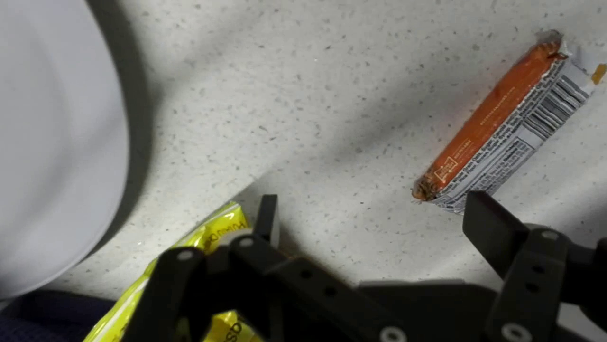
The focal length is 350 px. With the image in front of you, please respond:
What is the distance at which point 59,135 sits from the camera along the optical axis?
0.600 feet

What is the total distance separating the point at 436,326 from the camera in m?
0.080

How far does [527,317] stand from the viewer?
7.2 centimetres

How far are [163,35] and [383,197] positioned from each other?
6.43 inches

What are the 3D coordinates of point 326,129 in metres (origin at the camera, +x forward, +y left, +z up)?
(0.206, -0.012, 0.022)

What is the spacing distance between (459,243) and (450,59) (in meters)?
0.146

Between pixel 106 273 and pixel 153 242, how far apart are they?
0.142 ft

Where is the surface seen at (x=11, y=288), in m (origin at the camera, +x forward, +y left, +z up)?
(0.217, 0.185, -0.076)

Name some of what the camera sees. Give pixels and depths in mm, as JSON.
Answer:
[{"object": "orange bar", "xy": [500, 130], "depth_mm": 194}, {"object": "yellow bag", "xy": [208, 232], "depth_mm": 203}]

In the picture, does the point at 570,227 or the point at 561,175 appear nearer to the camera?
the point at 561,175

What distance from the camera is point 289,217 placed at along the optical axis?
23.4cm

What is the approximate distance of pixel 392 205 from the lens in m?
0.241

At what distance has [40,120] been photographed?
0.584ft

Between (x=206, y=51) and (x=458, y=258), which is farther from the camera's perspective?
(x=458, y=258)

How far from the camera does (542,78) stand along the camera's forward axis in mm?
183

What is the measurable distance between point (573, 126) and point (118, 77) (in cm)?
27.2

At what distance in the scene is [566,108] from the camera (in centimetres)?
19.0

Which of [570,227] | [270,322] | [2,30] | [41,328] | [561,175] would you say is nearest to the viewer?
[270,322]
